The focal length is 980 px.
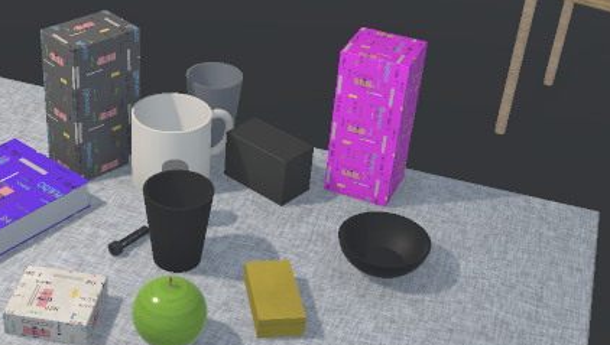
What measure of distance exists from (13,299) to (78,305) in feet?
0.204

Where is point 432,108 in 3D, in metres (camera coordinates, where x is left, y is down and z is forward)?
(-0.372, -0.186, 2.931)

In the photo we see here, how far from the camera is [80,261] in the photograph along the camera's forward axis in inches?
39.51

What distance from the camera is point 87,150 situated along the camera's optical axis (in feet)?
3.629

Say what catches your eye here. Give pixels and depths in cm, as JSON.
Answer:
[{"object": "mug", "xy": [172, 145], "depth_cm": 107.4}, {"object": "box", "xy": [373, 114], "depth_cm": 108.5}, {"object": "bowl", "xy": [383, 244], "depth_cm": 106.9}, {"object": "cup", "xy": [178, 224], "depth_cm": 96.0}]

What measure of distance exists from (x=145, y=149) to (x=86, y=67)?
0.112m

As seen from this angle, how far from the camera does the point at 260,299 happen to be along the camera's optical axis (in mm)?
946

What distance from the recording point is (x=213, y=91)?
1.153m

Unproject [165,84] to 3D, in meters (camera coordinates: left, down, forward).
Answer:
(0.418, -0.264, 2.919)

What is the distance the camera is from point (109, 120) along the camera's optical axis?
1111mm

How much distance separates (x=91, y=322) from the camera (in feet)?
2.973

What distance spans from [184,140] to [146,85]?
1871 millimetres

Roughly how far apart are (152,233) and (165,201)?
0.045 m

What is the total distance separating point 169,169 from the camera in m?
1.031

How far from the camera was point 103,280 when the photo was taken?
941 mm
